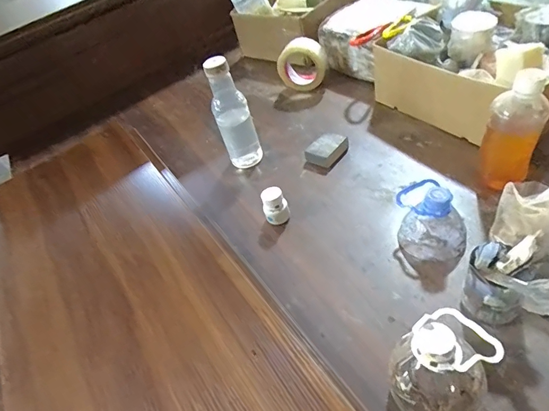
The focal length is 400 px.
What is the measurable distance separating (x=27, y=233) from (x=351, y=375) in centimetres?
70.8

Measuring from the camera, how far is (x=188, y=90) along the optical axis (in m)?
1.022

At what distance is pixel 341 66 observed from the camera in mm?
897

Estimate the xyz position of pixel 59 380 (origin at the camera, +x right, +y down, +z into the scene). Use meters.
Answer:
(-0.282, 0.229, 0.522)

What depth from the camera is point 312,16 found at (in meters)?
0.874

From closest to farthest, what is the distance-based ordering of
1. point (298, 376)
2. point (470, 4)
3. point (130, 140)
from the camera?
point (298, 376) < point (470, 4) < point (130, 140)

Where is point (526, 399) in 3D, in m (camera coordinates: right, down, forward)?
(0.256, 0.197, 0.404)

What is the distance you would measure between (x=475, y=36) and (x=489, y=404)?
553 millimetres

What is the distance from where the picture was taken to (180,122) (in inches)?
40.80

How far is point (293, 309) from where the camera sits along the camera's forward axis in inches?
21.34

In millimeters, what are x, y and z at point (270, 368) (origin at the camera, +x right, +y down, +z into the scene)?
(-5, 191, 464)

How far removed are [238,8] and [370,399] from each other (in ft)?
2.929

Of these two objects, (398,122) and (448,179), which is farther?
(398,122)

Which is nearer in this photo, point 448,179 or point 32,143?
point 448,179

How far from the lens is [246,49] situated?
3.413 feet

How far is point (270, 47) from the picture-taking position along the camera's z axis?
1.008m

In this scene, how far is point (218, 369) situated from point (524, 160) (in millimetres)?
488

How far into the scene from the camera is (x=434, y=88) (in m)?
0.677

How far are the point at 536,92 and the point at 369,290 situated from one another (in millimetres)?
316

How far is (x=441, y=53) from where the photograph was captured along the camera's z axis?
713 mm

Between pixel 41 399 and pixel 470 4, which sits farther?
pixel 470 4

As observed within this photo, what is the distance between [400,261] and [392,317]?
88mm

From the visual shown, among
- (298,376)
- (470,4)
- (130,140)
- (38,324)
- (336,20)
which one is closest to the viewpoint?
(298,376)
